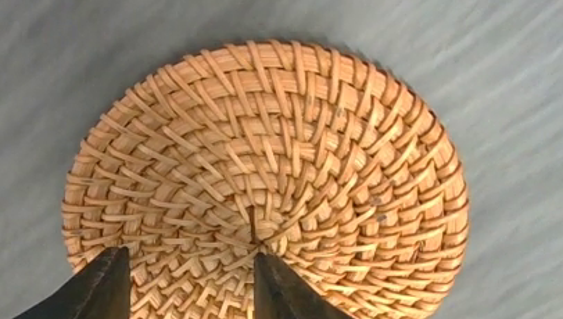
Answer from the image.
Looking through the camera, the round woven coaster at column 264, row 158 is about 139 mm away.
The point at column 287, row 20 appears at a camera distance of 132 mm.
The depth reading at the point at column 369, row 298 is 155 mm.
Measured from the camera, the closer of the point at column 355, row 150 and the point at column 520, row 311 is the point at column 355, row 150.
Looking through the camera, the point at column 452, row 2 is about 132 mm away.
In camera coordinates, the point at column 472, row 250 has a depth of 158 mm.
